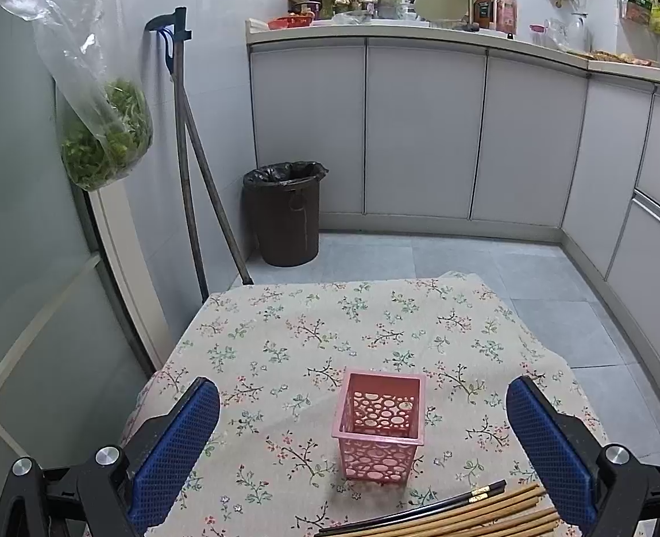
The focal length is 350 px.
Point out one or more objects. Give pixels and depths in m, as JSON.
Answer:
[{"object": "dark bin", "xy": [288, 213], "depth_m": 1.097}, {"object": "floral tablecloth", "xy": [308, 333], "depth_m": 0.517}, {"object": "pink perforated square basket", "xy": [381, 426], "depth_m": 0.364}]

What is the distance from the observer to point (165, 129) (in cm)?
68.7

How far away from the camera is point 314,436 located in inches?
14.79

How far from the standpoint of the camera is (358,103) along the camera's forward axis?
1113 mm

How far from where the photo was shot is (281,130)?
3.940 ft

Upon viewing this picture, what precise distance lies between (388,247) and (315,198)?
0.345 metres

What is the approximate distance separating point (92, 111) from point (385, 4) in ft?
5.469

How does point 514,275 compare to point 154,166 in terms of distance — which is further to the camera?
point 514,275

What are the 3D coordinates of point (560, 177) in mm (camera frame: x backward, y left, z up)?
(-1111, -866, 360)

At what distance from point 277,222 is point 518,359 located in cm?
85.3

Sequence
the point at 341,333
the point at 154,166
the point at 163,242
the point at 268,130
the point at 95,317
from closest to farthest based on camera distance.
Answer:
the point at 95,317, the point at 341,333, the point at 154,166, the point at 163,242, the point at 268,130

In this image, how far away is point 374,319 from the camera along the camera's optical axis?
1.753 ft

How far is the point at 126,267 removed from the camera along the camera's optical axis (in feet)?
1.466

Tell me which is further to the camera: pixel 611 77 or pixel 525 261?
pixel 525 261

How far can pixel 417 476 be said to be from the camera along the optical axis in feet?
1.059

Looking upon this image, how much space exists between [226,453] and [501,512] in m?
0.307

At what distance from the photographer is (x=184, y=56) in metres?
0.698

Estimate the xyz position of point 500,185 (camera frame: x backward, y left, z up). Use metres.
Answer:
(-1.185, -0.627, 0.314)
